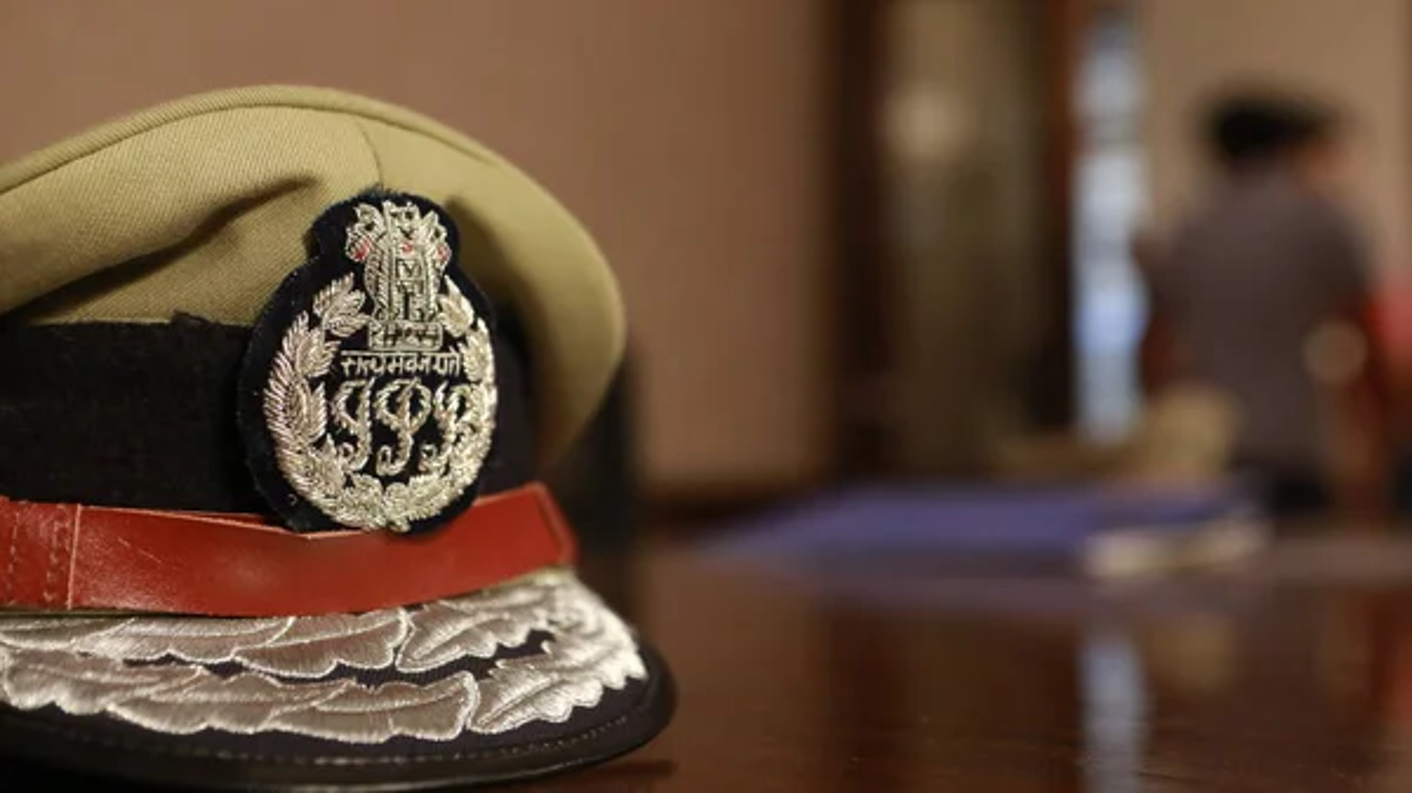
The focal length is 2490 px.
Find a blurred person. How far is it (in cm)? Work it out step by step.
Position in the image: (1267, 290)
Endpoints: (1262, 97), (1276, 511)
Size in the image = √((1276 − 1262)² + (511 − 97)²) = 414 px
Actual size ≈ 80.0 cm
Distance from the camera = focal length × actual size ÷ size in the image = 2490 × 80.0 ÷ 414 = 481.2 cm
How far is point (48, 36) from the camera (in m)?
3.683
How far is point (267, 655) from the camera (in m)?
1.900
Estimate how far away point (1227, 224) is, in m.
4.850
